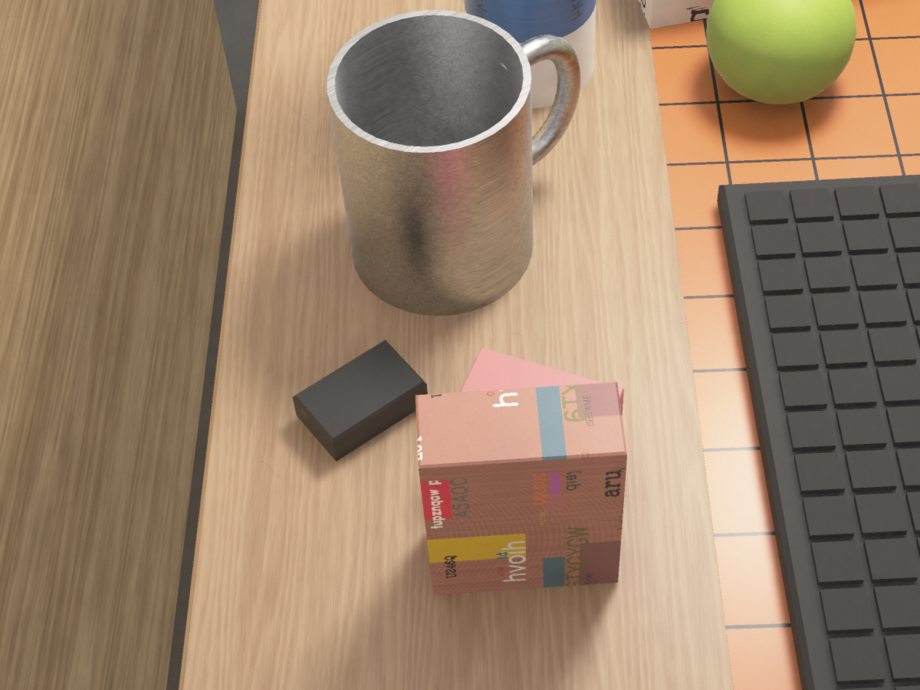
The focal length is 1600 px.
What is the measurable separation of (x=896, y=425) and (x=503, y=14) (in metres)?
0.25

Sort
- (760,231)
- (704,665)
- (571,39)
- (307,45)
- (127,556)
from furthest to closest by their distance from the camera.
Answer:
(127,556)
(307,45)
(571,39)
(760,231)
(704,665)

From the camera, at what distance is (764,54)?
2.265 feet

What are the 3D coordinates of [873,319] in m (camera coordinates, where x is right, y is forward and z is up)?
(0.164, 0.634, 0.010)

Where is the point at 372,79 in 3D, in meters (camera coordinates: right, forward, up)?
(-0.035, 0.649, 0.108)

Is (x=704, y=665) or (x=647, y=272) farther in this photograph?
(x=647, y=272)

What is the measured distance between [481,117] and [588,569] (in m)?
0.20

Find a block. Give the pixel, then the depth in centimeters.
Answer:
[359, 399], 62.4 centimeters

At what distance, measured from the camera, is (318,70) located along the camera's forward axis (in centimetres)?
76.0

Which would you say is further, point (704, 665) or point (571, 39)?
point (571, 39)

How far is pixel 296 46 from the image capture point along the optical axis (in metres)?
0.77

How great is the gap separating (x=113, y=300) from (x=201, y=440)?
1.241 feet

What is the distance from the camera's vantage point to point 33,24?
1.20 meters

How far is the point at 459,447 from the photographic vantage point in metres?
0.52

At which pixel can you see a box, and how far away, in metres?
(522, 486), 0.530 metres

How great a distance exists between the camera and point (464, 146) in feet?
1.94

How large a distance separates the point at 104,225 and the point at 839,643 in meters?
0.97

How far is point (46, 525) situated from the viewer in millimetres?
1197

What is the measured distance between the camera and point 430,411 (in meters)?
0.53
